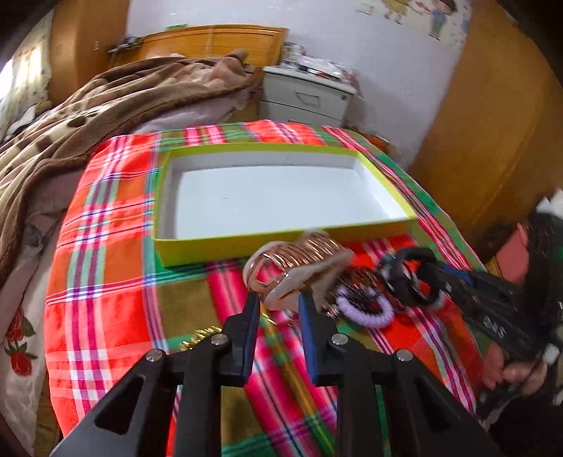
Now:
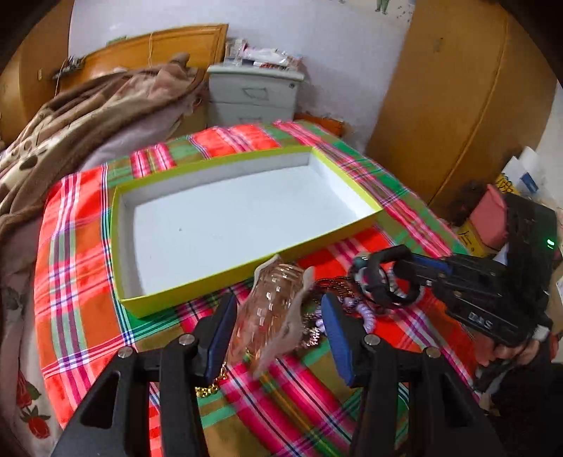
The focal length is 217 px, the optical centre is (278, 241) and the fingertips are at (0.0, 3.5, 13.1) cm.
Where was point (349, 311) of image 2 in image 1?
[370, 300]
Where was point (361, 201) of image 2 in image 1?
[397, 205]
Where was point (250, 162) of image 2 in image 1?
[297, 154]
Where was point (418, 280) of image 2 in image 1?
[439, 284]
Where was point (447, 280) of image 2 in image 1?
[467, 287]
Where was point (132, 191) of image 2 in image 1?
[182, 158]
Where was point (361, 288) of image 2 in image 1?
[385, 282]
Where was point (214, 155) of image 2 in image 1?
[265, 141]
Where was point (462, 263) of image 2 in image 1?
[483, 278]
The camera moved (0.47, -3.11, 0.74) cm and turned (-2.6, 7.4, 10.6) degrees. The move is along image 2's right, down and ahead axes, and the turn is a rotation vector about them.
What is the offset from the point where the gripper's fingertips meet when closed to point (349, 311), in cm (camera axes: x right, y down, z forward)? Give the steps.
Same point in image 1: (370, 300)
Lens distortion: small
Corrected for the turn = (370, 300) rotated by (2.6, -7.4, -10.6) degrees = (346, 273)
Shift in y = 273 - 311 = -38 px
Pixels from centre = 273 - 241 = 32 px
Depth = (focal length × move down - pixels from centre × move ahead) / shift = (217 × (-3.11) - 32 × 0.74) / (-38) = (-674.87 - 23.68) / (-38) = -698.55 / (-38) = 18.4 cm
Right of the camera ≈ 6.5 cm
Down from the camera ≈ 6.4 cm
From the fingertips = (right, down, depth) - fingertips = (6.5, 6.4, 18.4) - (0.0, 3.5, 13.1) = (6.5, 2.9, 5.3) cm
Would the fingertips close on that exact spot? no
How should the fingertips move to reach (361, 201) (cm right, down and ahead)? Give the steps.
Same point in image 1: (397, 205)
Lens distortion: too large to triangulate
Depth by eye ≈ 25.8 cm
Right of the camera ≈ 10.6 cm
Down from the camera ≈ -5.1 cm
From the fingertips = (right, down, depth) - fingertips = (10.6, -5.1, 25.8) - (0.0, 3.5, 13.1) = (10.6, -8.6, 12.7) cm
Would the fingertips close on that exact spot? no
